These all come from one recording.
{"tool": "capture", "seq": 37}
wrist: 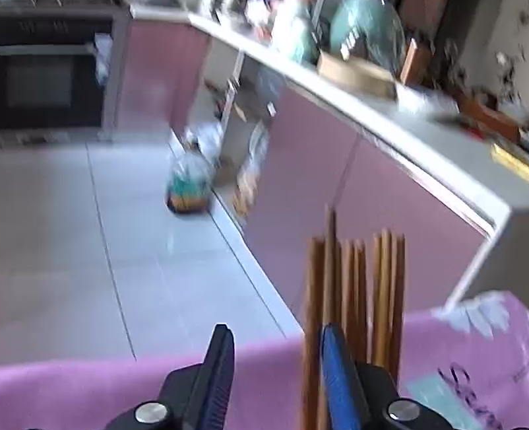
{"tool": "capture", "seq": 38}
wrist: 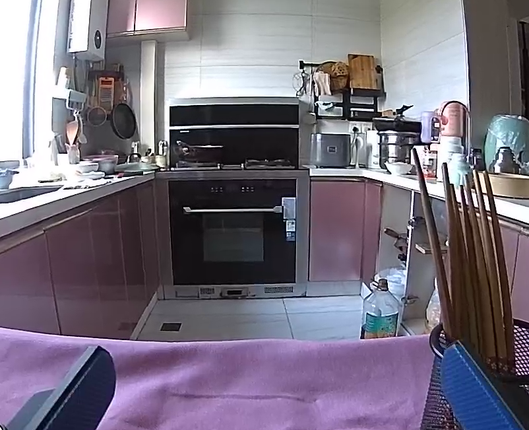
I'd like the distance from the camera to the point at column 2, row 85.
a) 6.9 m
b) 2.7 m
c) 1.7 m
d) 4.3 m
c
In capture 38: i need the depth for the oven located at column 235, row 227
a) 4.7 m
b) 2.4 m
b
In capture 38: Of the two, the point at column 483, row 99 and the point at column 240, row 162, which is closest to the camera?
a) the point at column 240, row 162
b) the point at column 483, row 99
b
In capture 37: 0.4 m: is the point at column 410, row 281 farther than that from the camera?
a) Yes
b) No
a
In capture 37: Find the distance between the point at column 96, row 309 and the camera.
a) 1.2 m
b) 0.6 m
a
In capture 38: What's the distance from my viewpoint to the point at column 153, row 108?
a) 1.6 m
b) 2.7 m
b
